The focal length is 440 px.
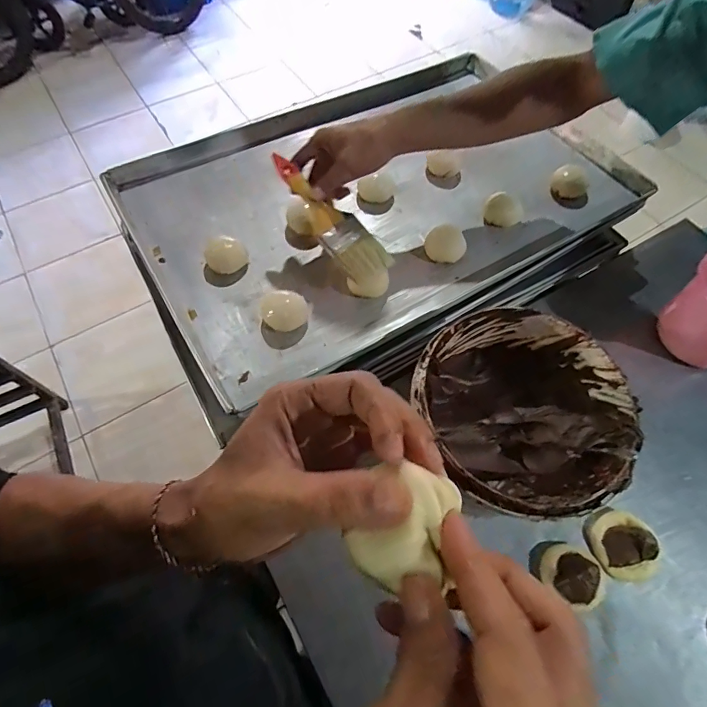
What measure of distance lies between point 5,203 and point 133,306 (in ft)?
3.350

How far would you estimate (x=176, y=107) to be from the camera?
7.733ft

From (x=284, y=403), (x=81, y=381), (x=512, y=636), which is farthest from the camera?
(x=81, y=381)

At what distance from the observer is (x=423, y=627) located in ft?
0.522

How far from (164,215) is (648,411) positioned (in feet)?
2.497

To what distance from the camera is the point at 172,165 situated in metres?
0.686

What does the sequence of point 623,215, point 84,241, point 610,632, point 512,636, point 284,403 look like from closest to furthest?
point 512,636 < point 284,403 < point 610,632 < point 623,215 < point 84,241

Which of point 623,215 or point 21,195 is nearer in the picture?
point 623,215

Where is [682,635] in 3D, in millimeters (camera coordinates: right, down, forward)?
(373, 320, 499)

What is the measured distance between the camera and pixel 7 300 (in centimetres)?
170.0

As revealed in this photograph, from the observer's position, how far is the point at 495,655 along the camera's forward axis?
0.138m

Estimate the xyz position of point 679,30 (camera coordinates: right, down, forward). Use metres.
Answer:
(0.365, -0.362, 0.492)

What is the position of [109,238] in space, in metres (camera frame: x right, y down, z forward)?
(-1.037, -0.490, 1.865)

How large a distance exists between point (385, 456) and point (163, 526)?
4.65 inches

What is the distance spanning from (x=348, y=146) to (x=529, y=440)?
401mm

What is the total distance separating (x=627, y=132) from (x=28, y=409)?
2.741 meters

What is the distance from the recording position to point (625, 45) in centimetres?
52.0

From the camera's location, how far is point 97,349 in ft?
5.441

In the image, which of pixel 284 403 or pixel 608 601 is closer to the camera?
pixel 284 403

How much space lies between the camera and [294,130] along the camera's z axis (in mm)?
742

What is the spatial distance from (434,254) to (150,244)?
41.0 cm

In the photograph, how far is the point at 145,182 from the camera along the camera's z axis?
0.681 m

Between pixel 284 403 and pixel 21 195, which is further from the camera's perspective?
pixel 21 195
